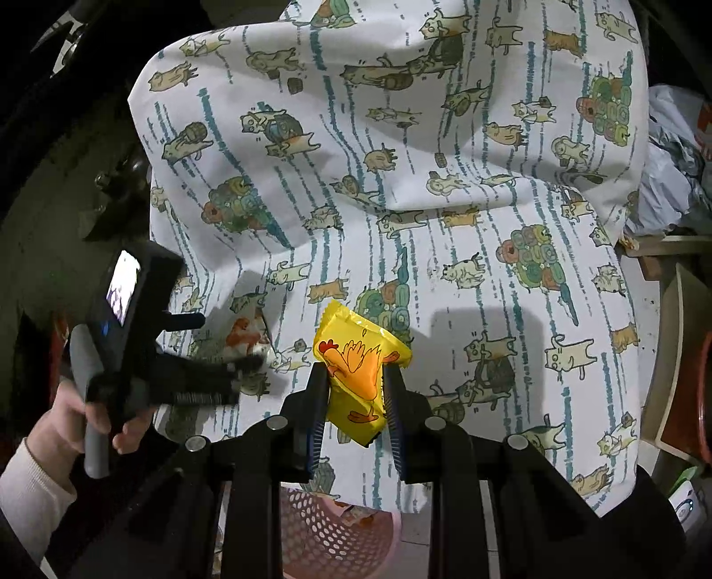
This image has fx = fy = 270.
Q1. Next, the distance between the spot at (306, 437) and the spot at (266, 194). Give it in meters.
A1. Somewhere around 0.227 meters.

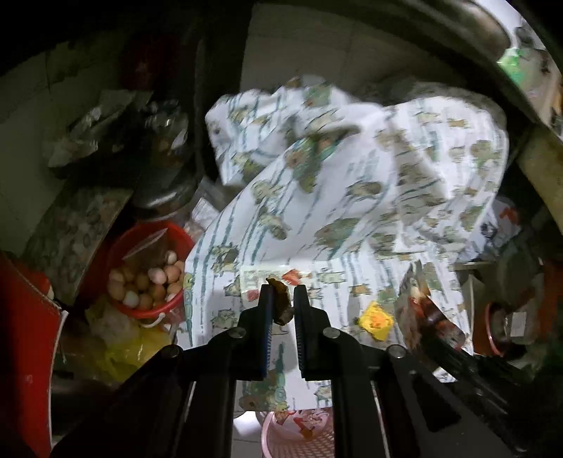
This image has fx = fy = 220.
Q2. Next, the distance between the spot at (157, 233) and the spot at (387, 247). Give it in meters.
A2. Somewhere around 0.455 meters.

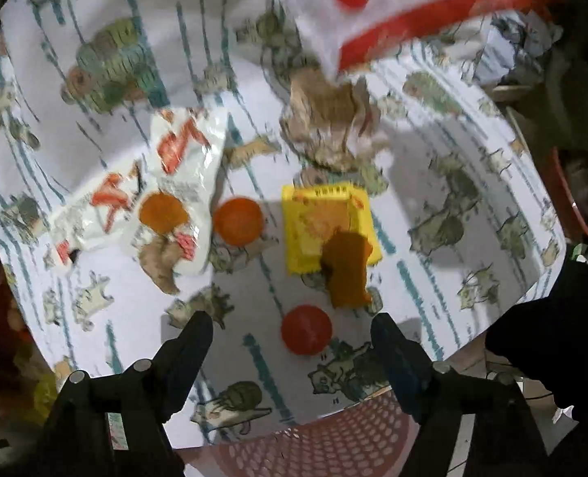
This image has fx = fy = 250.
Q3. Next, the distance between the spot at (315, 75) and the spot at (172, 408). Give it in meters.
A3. Somewhere around 0.186 meters.

